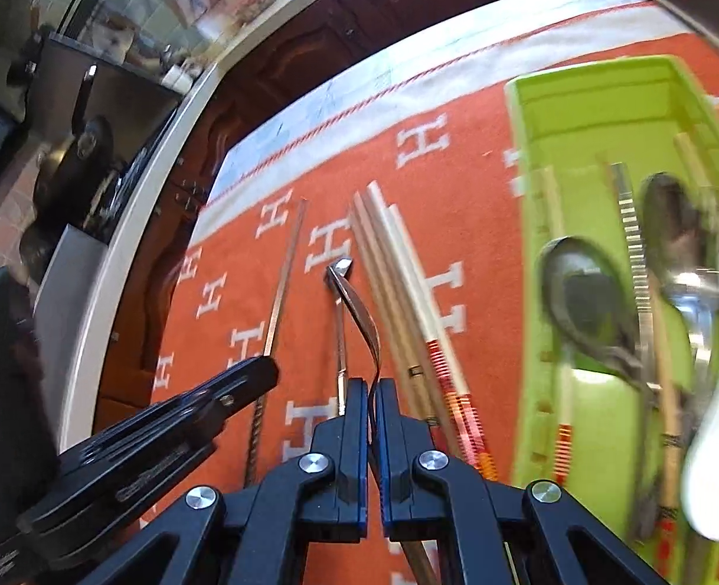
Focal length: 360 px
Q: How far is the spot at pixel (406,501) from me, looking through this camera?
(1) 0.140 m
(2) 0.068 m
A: 2
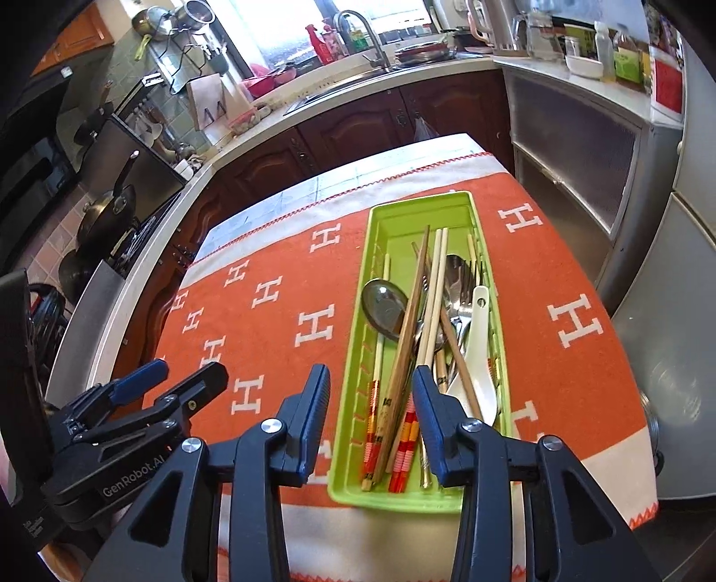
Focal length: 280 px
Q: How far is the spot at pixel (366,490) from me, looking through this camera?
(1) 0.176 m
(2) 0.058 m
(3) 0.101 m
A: 1
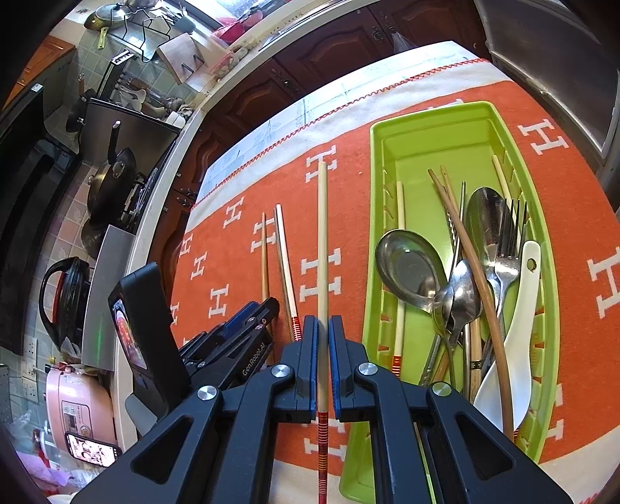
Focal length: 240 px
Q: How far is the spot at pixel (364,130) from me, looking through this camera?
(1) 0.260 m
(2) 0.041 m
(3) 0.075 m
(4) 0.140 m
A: 1
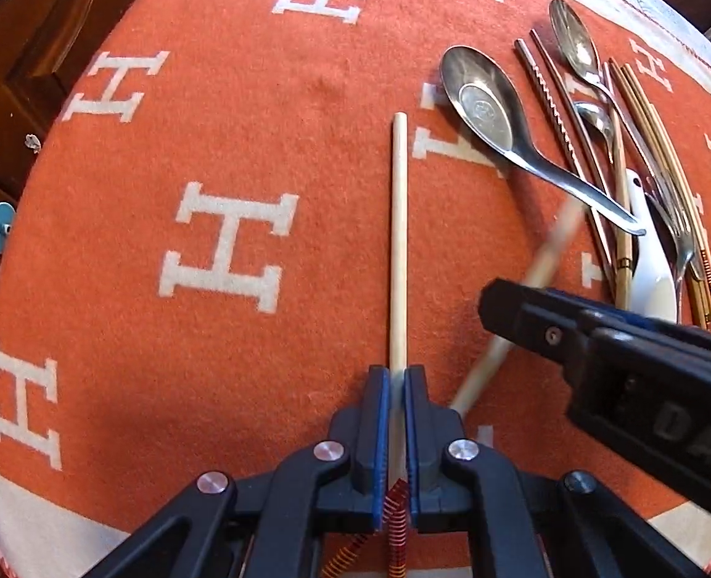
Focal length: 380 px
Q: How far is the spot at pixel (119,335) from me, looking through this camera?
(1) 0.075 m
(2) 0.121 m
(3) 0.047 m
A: 2
